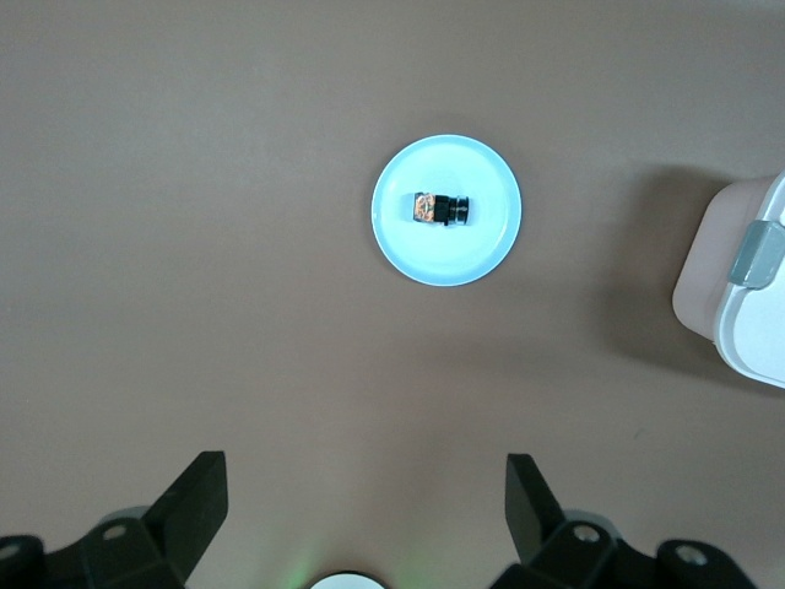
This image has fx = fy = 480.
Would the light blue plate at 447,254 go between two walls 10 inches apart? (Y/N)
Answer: Y
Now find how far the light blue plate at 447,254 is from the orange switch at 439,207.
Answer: 2.6 inches
